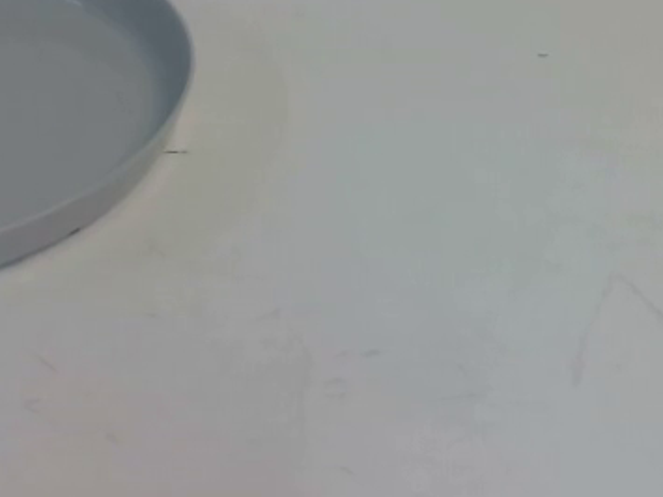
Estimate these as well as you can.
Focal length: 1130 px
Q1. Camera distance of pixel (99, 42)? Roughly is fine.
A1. about 41 centimeters

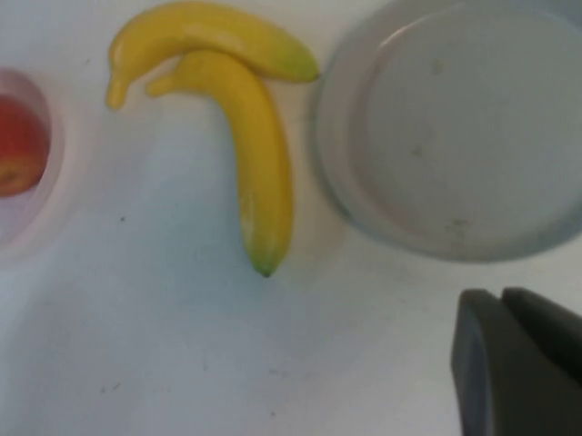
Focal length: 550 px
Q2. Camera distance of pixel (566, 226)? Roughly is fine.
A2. about 30 centimeters

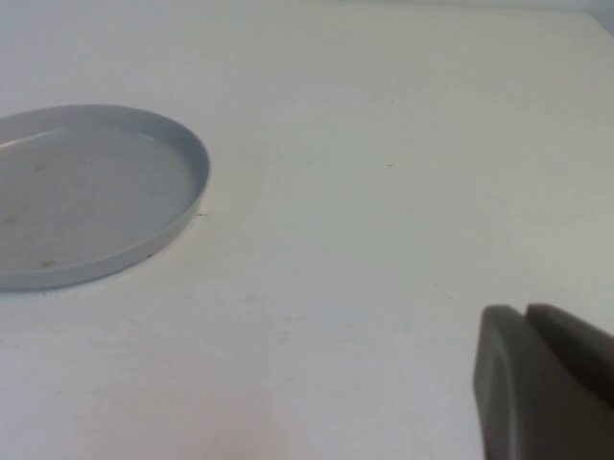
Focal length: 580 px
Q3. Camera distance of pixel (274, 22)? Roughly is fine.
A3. about 63 centimeters

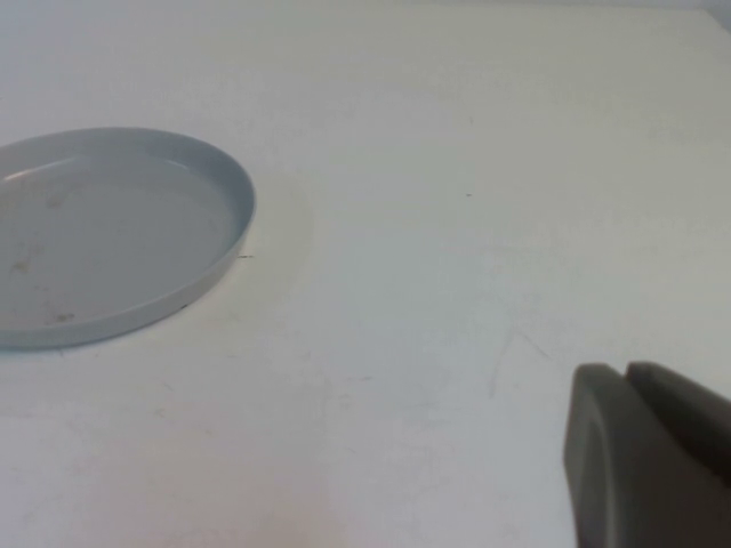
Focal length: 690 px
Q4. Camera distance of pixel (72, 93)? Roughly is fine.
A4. about 51 centimeters

